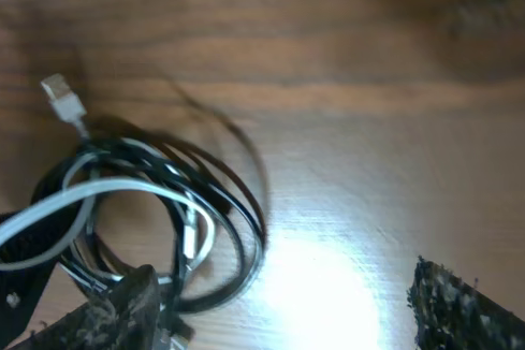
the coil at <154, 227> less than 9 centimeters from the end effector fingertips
no
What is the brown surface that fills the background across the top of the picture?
A wooden surface
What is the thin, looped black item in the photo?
It is a coiled cable.
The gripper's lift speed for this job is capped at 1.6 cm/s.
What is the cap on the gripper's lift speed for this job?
1.6 cm/s
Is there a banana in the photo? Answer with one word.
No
